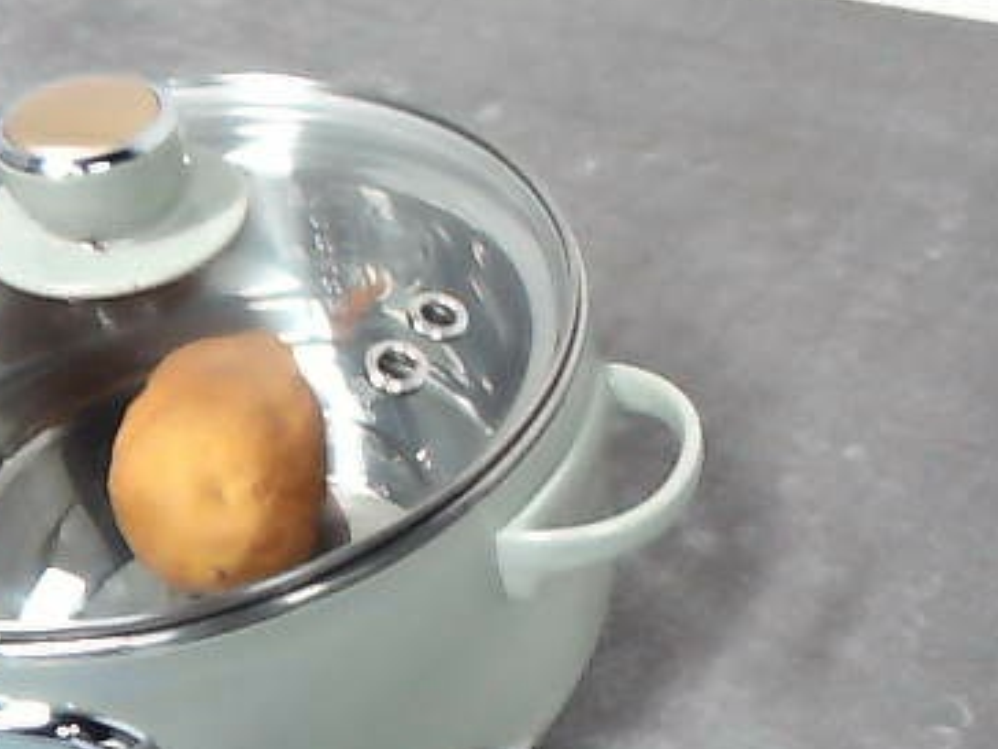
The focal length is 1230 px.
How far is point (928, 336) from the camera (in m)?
0.521
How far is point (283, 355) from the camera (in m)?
0.396
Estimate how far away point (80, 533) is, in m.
0.426
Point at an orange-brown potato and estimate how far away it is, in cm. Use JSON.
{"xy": [220, 445], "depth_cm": 35.6}
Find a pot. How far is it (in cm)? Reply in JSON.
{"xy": [37, 714], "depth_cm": 27.4}
